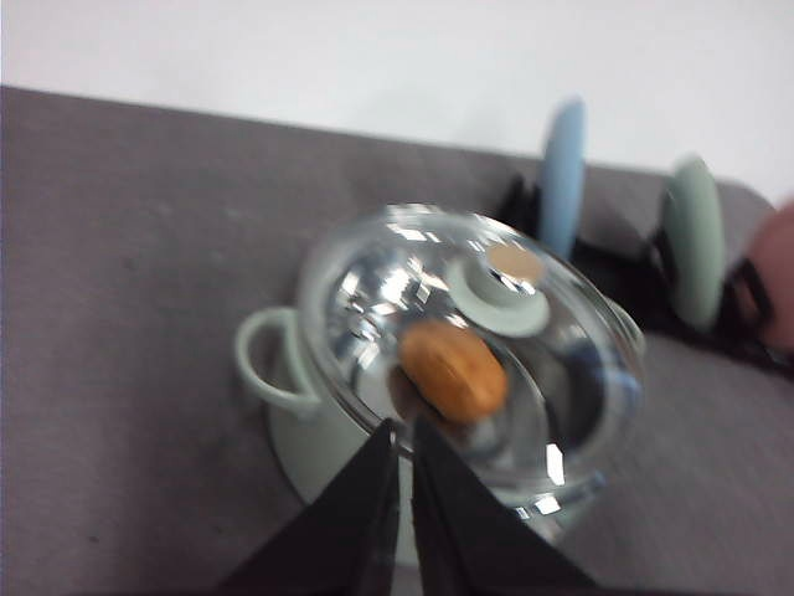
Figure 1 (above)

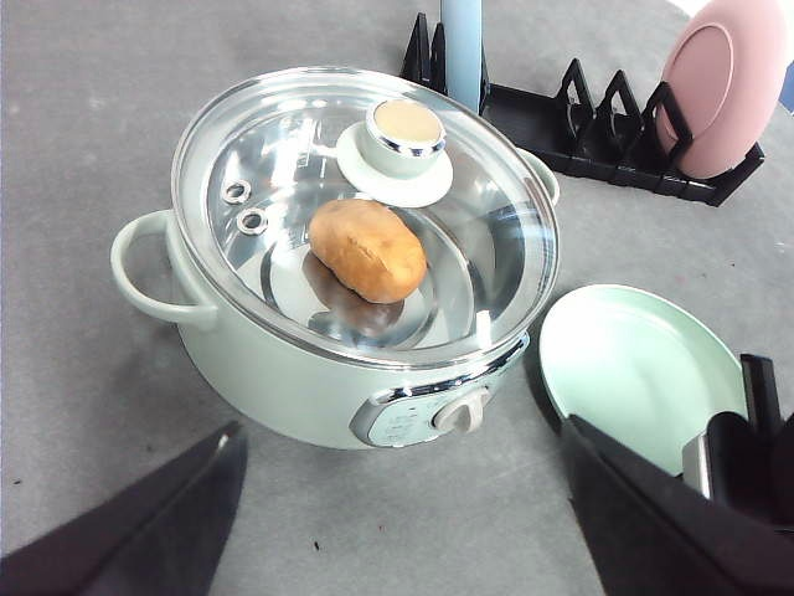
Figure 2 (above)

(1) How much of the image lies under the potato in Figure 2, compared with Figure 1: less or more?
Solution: more
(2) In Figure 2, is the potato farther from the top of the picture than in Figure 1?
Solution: no
